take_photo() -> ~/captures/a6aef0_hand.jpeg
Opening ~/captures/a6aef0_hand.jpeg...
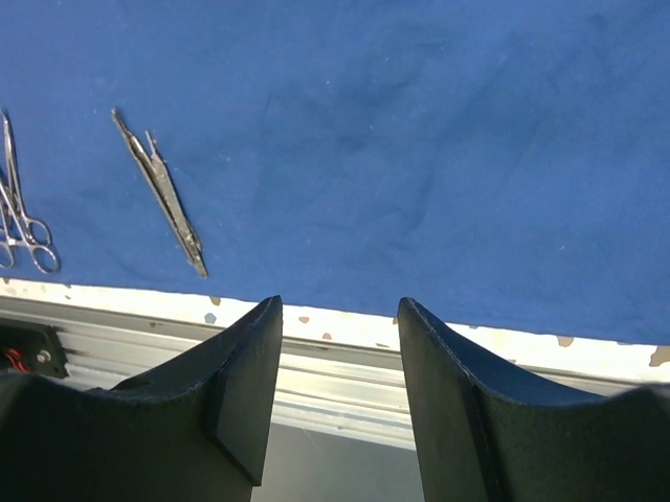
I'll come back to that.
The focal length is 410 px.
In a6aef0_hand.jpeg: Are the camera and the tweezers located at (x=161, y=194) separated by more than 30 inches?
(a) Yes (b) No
(b)

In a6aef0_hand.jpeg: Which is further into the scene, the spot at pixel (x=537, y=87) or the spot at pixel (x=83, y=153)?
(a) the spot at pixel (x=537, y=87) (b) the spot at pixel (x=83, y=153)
(b)

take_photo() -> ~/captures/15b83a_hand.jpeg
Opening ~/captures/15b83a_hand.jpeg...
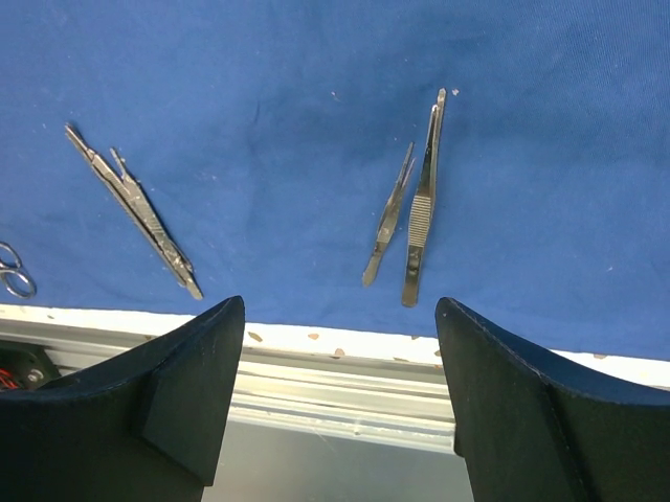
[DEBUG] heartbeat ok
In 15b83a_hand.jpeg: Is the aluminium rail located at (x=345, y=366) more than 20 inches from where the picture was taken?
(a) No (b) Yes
(a)

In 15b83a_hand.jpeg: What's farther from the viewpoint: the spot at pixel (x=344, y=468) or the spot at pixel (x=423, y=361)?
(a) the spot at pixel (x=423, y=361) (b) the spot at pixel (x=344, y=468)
(b)

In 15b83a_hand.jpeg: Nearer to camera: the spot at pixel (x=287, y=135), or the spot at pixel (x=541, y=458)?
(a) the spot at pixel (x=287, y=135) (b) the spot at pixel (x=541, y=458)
(b)

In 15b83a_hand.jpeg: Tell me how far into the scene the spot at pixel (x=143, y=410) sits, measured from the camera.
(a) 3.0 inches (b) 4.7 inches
(a)

